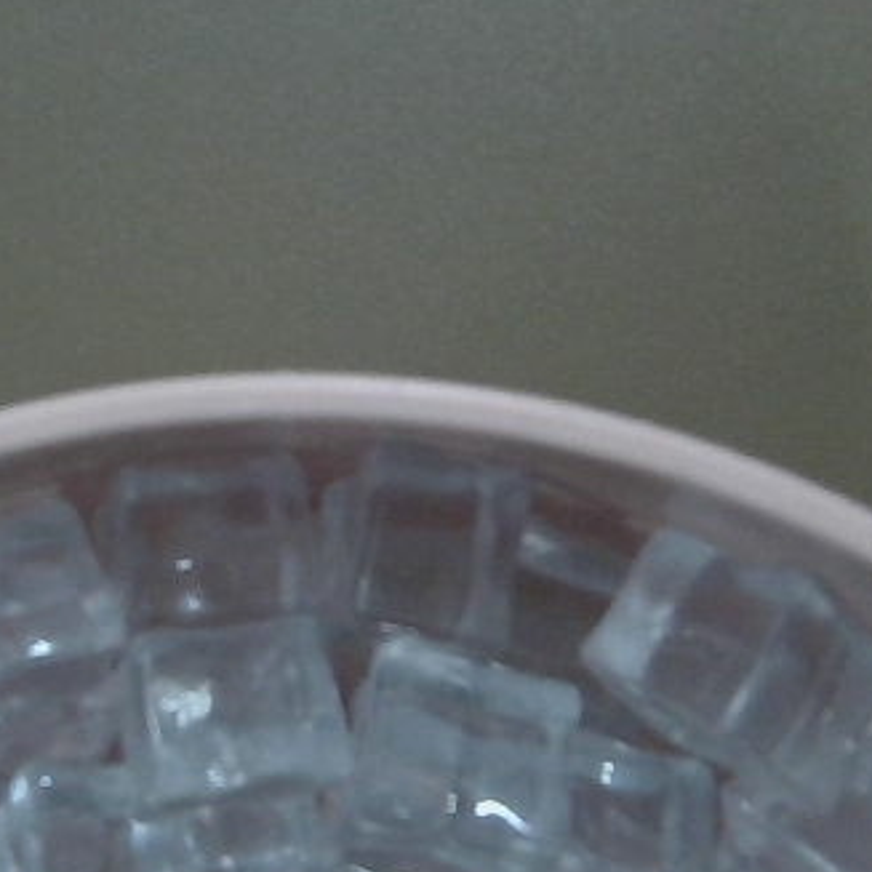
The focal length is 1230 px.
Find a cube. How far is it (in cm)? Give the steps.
Position in the image: (238, 702)
Endpoints: (124, 723), (336, 696)
Apparent span = sqrt((336 - 124)^2 + (723 - 696)^2) = 214 px
Actual span ≈ 2.6 cm
Depth = focal length * actual span / apparent span = 1230 * 2.6 / 214 = 14.9 cm
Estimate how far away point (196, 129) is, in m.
0.195
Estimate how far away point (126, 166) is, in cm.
19.7
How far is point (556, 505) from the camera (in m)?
0.138
